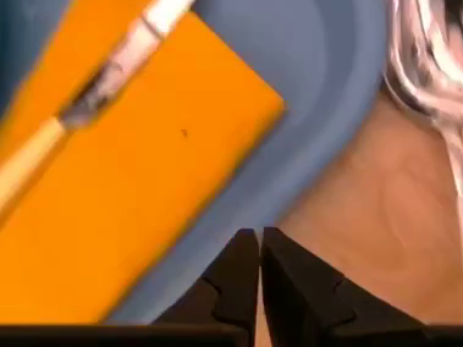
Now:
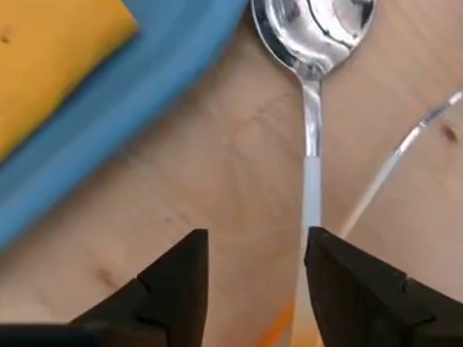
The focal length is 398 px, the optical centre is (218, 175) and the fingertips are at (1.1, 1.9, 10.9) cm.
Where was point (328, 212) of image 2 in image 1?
out of view
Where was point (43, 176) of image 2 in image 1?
[226, 237]
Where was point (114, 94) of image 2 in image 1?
[275, 164]
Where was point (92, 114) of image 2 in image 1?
[258, 182]
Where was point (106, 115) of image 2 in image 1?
[273, 182]
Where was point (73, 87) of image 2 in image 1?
[239, 162]
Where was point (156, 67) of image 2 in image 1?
[311, 138]
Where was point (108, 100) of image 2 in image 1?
[271, 170]
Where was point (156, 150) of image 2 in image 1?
[313, 206]
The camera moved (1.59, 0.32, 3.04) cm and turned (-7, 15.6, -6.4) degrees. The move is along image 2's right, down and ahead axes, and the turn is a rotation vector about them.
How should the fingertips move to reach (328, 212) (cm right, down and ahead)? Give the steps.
Match in image 1: out of view, so can't triangulate
Estimated depth ≈ 14.4 cm
Right of the camera = (x − centre x) × depth / focal length = (328 − 218) × 14.4 / 398 = 4.0 cm
Down from the camera = (y − centre y) × depth / focal length = (212 − 175) × 14.4 / 398 = 1.3 cm
Offset = (right, down, depth) − fingertips = (4.0, 1.3, 14.4) − (1.1, 1.9, 10.9) = (2.9, -0.6, 3.5) cm
Between the fingers? no
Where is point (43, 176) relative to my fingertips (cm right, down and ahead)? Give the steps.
Match in image 1: (226, 237)
Lens distortion: small
With the camera's turn undone = (226, 237) rotated by (7, -15.6, 6.4) degrees = (112, 183)
Parallax in x = 112 − 43 = 69 px
Pixels from centre = 112 − 218 = -106 px
Depth = (focal length × move right − pixels from centre × move ahead) / parallax = (398 × 1.59 − (-106) × 3.04) / 69 = (632.82 − (-322.24)) / 69 = 955.06 / 69 = 13.8 cm
Right of the camera = (x − centre x) × depth / focal length = (43 − 218) × 13.8 / 398 = -6.1 cm
Down from the camera = (y − centre y) × depth / focal length = (176 − 175) × 13.8 / 398 = 0.0 cm
Offset = (right, down, depth) − fingertips = (-6.1, 0.0, 13.8) − (1.1, 1.9, 10.9) = (-7.2, -1.9, 2.9) cm
Between the fingers? no
